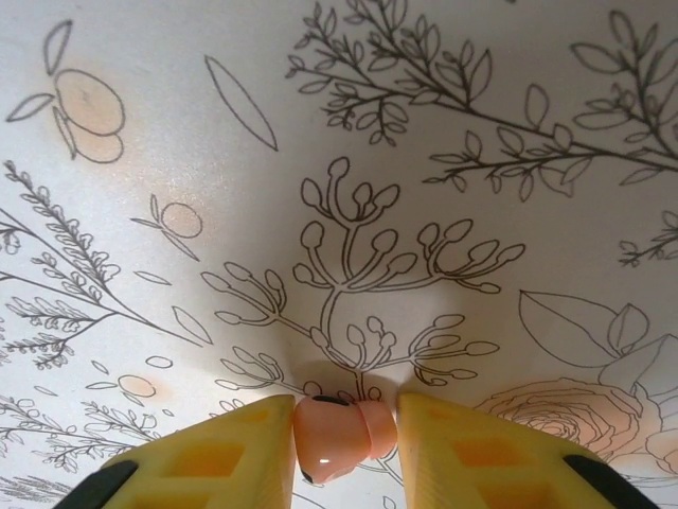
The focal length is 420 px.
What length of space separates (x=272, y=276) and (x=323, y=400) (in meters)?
0.034

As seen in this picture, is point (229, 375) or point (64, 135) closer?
point (64, 135)

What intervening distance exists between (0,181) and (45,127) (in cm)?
1.5

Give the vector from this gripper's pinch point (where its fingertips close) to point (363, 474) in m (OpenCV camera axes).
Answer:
(0.005, 0.026, 0.022)

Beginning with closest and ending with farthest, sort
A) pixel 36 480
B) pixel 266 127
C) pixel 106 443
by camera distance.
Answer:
pixel 266 127, pixel 106 443, pixel 36 480

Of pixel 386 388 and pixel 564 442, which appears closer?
pixel 564 442

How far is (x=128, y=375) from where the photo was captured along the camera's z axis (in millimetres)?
97

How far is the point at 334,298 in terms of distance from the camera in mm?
74

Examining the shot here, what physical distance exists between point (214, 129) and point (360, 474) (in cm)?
10.1

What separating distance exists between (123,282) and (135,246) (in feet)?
0.034

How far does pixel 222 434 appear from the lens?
0.235ft

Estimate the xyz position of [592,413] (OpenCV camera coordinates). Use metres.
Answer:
(0.053, 0.034, 0.086)

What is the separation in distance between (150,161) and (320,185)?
0.025 metres

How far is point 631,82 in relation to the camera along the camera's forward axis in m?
0.047

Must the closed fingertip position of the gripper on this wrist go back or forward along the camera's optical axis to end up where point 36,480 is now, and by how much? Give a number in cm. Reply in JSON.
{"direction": "forward", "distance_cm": 5.2}

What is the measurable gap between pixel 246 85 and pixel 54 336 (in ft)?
0.247

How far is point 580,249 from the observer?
62 mm

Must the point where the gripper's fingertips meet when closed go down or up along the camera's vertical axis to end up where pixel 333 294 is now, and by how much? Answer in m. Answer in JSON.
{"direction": "up", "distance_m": 0.029}

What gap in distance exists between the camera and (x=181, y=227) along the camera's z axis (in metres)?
0.068

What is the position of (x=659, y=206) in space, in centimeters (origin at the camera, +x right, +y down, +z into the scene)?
(4.4, -0.7, 5.6)

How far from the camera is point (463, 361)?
0.081 meters

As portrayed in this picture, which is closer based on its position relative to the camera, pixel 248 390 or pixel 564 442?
pixel 564 442

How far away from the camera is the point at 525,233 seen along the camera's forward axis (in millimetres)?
61

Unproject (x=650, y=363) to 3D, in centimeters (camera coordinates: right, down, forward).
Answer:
(5.7, 2.0, 7.5)

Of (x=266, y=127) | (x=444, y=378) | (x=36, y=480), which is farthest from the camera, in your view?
(x=36, y=480)

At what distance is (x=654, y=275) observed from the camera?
6.3 centimetres

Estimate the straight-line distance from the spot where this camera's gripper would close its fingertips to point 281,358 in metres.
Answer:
0.021
